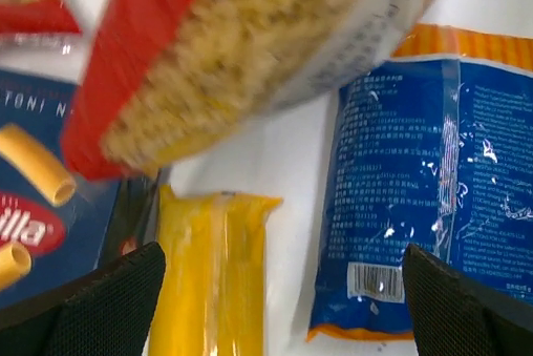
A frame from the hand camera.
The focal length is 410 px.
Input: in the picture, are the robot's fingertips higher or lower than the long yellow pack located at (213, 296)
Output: Higher.
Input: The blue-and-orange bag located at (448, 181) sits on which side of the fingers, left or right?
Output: Right.
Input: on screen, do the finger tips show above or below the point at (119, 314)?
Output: Above.
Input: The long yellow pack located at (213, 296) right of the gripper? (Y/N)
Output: N.
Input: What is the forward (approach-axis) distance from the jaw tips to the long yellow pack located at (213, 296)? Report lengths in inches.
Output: 2 in.
